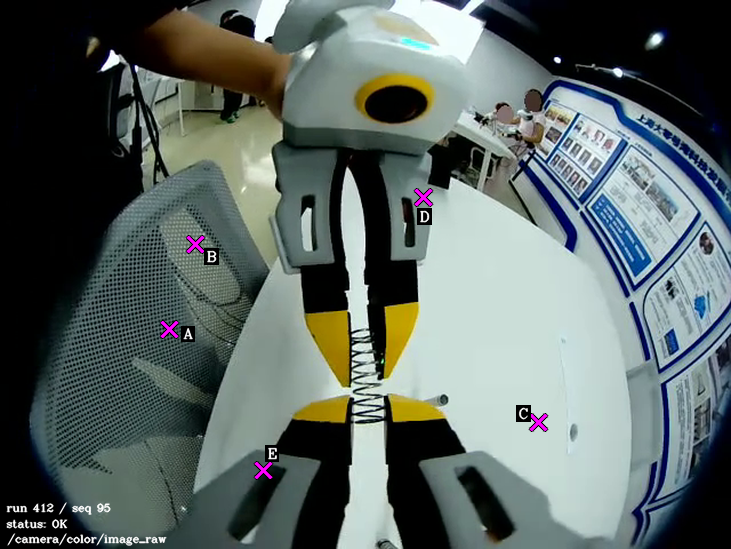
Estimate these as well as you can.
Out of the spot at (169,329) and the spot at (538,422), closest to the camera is the spot at (169,329).
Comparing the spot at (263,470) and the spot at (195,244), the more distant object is the spot at (195,244).
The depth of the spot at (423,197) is 12.2 cm.
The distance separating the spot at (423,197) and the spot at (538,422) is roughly 40.4 cm.
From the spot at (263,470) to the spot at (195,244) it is 23.1 cm.
